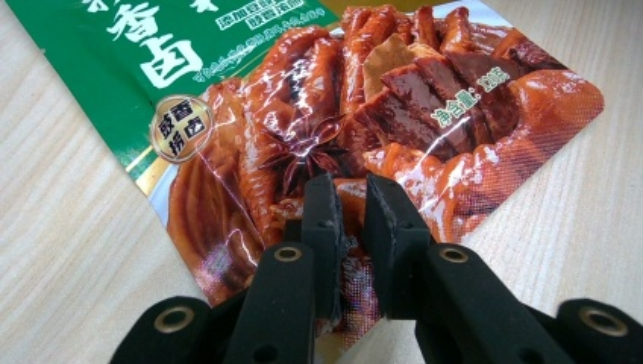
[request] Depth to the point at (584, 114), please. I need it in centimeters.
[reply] 12.5 cm
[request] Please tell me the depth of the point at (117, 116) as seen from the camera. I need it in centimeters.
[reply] 12.5 cm
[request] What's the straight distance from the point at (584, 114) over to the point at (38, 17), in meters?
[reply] 0.230 m
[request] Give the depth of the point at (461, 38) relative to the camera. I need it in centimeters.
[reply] 13.9 cm
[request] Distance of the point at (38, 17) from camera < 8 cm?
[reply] nope
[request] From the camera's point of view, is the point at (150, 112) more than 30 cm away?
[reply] nope
